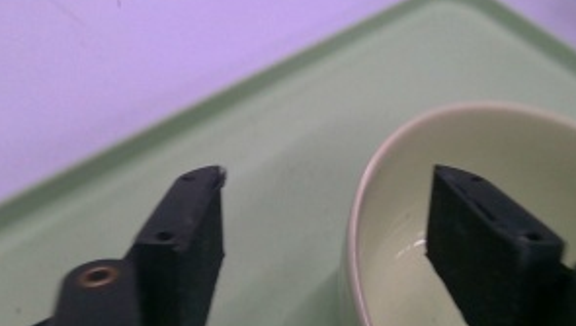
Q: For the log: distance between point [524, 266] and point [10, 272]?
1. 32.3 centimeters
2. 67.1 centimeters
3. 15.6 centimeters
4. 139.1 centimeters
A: 3. 15.6 centimeters
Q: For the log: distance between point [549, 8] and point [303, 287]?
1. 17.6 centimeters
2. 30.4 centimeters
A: 2. 30.4 centimeters
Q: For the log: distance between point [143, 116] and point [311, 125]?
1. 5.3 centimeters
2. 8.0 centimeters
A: 2. 8.0 centimeters
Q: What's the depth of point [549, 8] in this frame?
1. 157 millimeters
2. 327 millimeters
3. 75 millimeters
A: 2. 327 millimeters
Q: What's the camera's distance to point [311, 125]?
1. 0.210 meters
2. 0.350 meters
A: 1. 0.210 meters
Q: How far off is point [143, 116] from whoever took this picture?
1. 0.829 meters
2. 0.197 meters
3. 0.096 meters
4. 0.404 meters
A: 2. 0.197 meters
